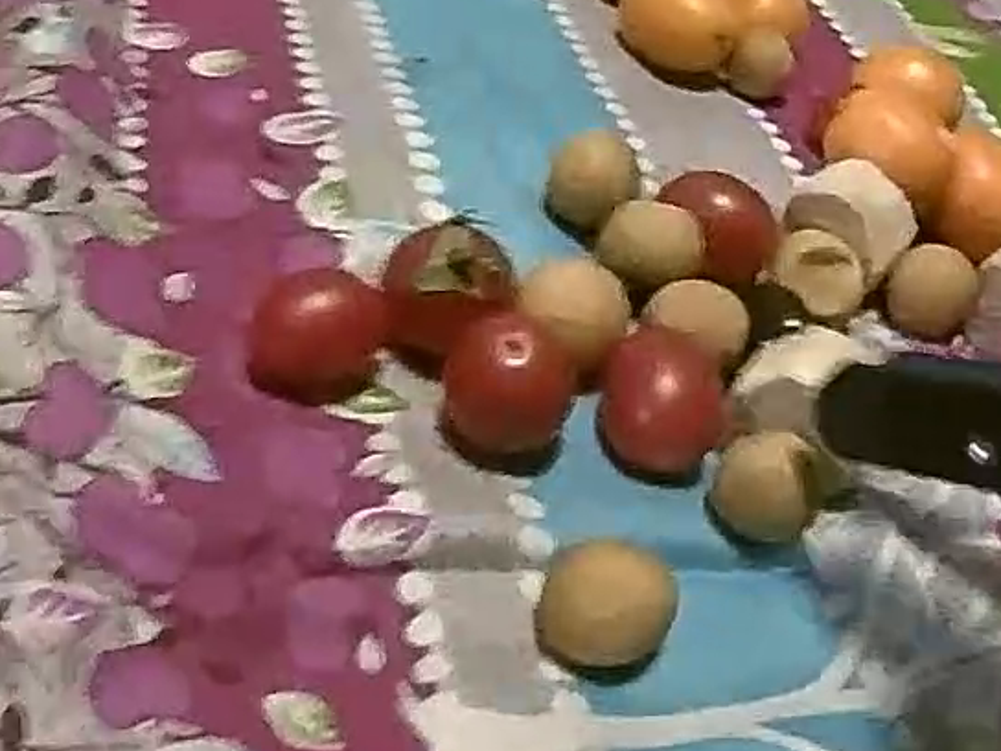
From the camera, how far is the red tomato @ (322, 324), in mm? Roughly 220 mm.
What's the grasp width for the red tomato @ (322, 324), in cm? Just about 2.7 cm.
